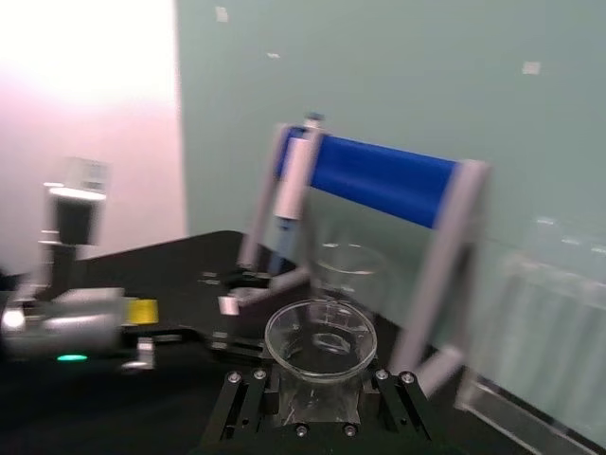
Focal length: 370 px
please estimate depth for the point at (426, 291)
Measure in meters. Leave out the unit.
0.361
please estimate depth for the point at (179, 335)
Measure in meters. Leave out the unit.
0.324
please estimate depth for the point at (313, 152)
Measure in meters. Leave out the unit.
0.472
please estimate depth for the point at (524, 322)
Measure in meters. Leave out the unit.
0.418
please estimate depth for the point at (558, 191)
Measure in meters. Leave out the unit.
0.371
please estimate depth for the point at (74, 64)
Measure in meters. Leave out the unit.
0.799
